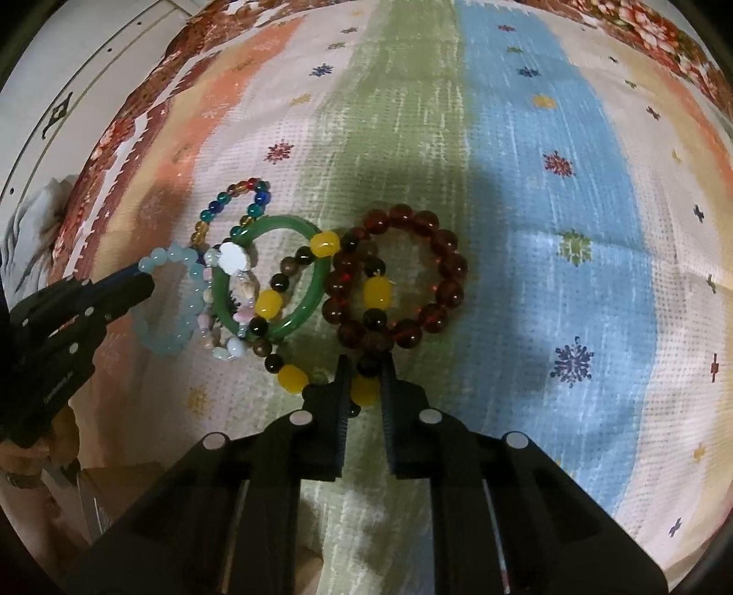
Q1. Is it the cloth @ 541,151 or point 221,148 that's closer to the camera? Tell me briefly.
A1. Of the cloth @ 541,151 and point 221,148, the shallower in depth is the cloth @ 541,151.

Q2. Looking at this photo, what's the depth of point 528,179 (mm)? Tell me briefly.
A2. The distance between the lens and point 528,179 is 131 millimeters.

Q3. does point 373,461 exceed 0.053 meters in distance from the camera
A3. Yes.

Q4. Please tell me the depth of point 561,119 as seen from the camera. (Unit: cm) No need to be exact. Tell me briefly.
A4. The depth of point 561,119 is 13 centimeters.

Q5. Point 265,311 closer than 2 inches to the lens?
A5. No.

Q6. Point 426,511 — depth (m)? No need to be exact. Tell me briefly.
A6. From the lens, point 426,511 is about 0.10 meters away.

